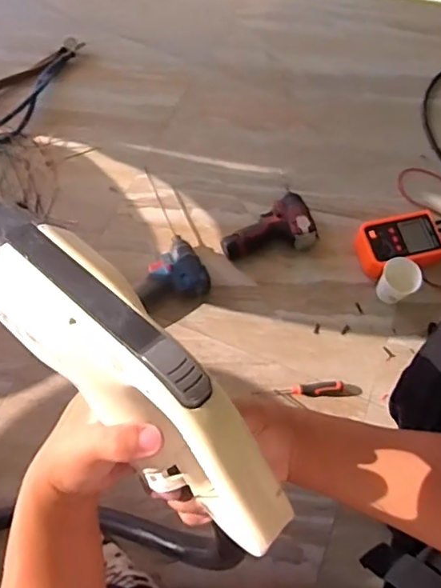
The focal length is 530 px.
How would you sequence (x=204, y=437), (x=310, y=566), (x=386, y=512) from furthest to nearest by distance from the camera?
1. (x=310, y=566)
2. (x=386, y=512)
3. (x=204, y=437)

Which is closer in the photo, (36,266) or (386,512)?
(36,266)

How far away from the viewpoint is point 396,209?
1.147m

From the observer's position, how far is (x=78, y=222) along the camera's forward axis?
1158 mm

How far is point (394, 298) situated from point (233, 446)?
0.787 metres

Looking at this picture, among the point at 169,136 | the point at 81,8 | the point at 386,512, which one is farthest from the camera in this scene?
the point at 81,8

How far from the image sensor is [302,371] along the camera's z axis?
1018 mm

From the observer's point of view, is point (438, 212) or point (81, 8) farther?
point (81, 8)

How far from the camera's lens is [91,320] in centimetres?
31.4

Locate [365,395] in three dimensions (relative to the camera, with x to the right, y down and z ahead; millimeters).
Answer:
(276, 192, 999)

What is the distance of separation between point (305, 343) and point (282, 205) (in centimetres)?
29.4

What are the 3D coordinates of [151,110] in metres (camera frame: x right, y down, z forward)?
(-0.160, -0.434, 1.251)

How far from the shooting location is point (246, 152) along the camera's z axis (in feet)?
3.950

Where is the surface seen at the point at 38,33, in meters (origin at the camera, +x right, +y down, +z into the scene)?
(-0.444, -0.642, 1.315)

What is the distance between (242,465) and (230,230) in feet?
2.797

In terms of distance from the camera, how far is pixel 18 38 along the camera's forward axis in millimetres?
1297

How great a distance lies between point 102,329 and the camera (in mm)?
311

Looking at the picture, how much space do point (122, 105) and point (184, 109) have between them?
14.3cm

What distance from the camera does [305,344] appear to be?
3.382 ft

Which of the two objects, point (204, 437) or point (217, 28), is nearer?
point (204, 437)

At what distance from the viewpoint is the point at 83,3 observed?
53.47 inches

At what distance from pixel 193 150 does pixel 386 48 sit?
62.0 centimetres

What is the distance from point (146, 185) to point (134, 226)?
93 millimetres
